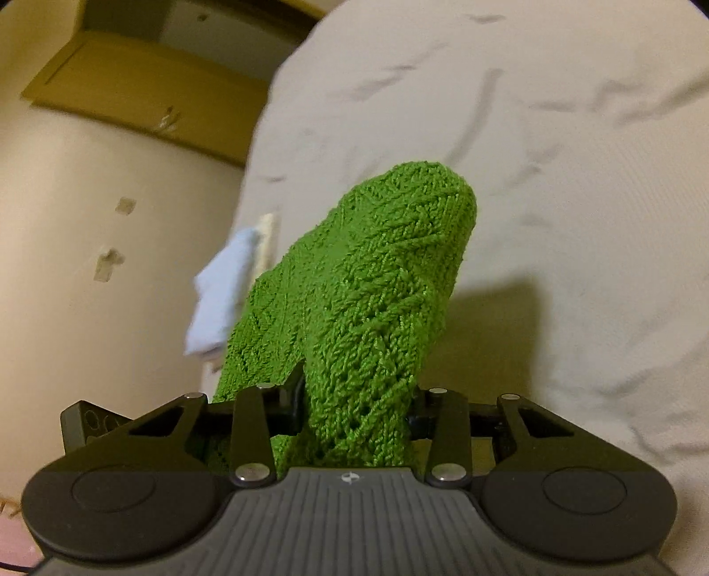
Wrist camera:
For the log: distance between the surface at (151,215) and the surface at (149,60)? Roughly is fine. The distance from the surface at (151,215) to the surface at (149,60) is 114 cm.
Depth estimate for the surface at (265,444), please. Roughly is fine. From the viewpoint of this photo, the surface at (265,444) is 7 cm away.
What's the range from the camera to the surface at (229,496)? Roughly is fine. From where the picture was taken, the surface at (229,496) is about 5 cm away.
Which sits further from the lens, the surface at (151,215) or the surface at (499,179)? Between the surface at (499,179) and the surface at (151,215), the object deeper in the scene is the surface at (151,215).
Please identify which of the surface at (582,121) and the surface at (149,60) is nearest the camera. Of the surface at (582,121) and the surface at (149,60), the shallower in depth is the surface at (582,121).
Distance between the surface at (265,444) and the surface at (582,121) please
Roughly is fine. As the crow flies, the surface at (265,444) to the surface at (582,121) is 36 cm.
is the camera less than 30 cm away from the surface at (610,303) yes
